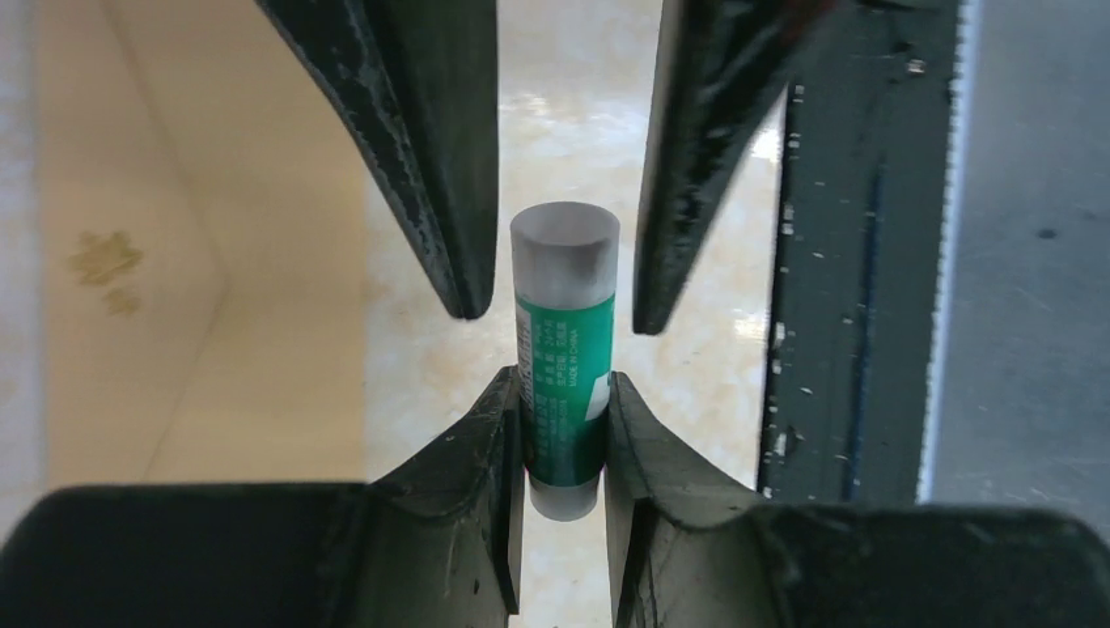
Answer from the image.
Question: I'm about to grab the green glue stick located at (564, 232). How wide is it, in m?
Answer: about 0.018 m

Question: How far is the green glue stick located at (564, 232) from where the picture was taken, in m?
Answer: about 0.098 m

